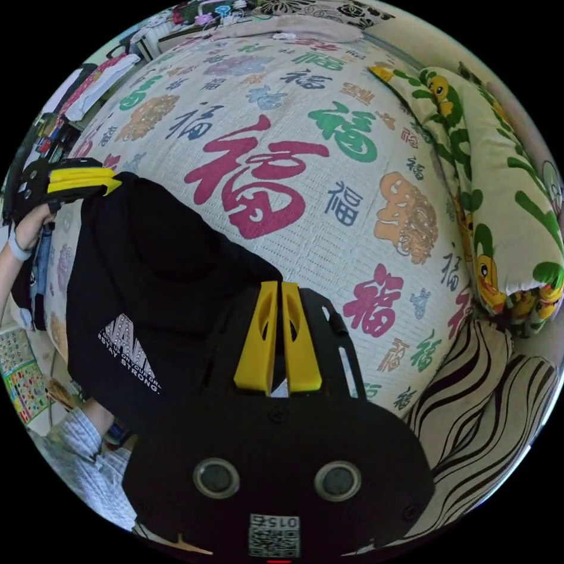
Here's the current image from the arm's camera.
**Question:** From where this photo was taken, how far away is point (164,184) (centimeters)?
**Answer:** 19.3 cm, roughly.

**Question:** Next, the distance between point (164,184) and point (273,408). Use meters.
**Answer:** approx 0.298 m

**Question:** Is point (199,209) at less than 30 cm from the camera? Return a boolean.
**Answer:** True

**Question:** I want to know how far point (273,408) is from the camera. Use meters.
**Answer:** 0.045 m.

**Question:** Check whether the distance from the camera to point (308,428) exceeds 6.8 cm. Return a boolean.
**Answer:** False

